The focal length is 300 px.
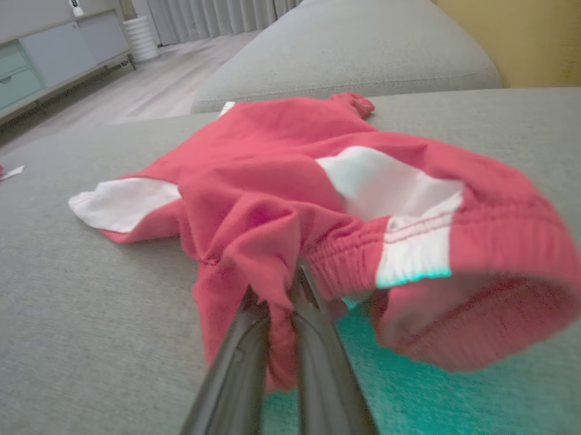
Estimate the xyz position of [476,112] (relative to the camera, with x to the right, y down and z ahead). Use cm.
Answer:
(15.1, -8.5, 25.2)

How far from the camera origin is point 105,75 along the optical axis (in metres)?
2.917

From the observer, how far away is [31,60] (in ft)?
6.202

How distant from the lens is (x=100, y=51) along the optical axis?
243.4 cm

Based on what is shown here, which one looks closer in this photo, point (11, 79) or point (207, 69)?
point (11, 79)

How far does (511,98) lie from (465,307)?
10.28 inches

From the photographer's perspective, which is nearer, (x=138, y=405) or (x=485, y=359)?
(x=485, y=359)

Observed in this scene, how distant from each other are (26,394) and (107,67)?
11.488ft

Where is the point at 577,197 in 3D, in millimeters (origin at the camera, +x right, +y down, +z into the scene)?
(149, -10, 156)

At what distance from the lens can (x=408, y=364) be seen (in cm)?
10.8

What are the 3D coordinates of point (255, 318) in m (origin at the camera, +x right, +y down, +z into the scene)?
(-0.009, 0.026, 0.074)

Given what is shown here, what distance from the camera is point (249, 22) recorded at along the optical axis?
3404 mm

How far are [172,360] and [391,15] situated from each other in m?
0.874

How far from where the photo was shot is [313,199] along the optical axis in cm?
10.6

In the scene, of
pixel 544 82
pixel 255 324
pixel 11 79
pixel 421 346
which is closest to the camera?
pixel 255 324

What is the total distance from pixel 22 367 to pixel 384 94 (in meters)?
0.531

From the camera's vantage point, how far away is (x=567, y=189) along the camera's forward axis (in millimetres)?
161

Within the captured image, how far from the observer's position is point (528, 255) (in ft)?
0.236

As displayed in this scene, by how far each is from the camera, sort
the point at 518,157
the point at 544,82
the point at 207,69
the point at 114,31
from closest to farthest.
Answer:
the point at 518,157 → the point at 544,82 → the point at 207,69 → the point at 114,31

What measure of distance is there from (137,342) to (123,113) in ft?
6.678

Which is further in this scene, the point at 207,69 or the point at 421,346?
the point at 207,69

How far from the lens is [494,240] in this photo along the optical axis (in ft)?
0.249

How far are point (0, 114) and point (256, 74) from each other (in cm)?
204.7
